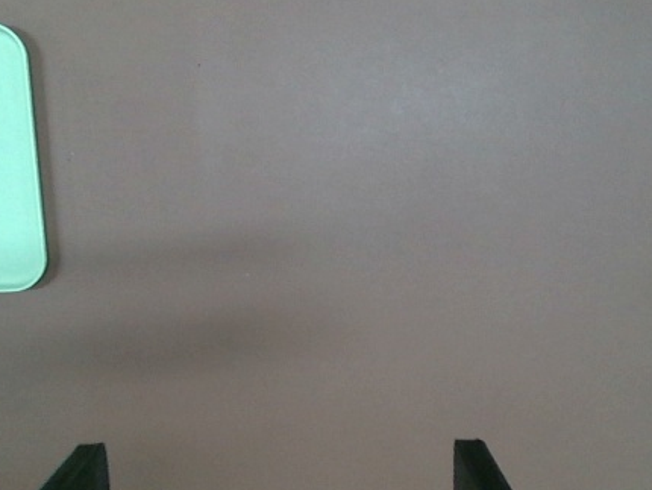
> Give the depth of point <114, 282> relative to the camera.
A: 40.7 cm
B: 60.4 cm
B
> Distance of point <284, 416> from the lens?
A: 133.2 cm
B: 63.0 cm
B
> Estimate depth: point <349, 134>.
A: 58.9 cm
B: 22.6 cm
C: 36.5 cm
A
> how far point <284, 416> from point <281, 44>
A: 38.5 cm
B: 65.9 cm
A
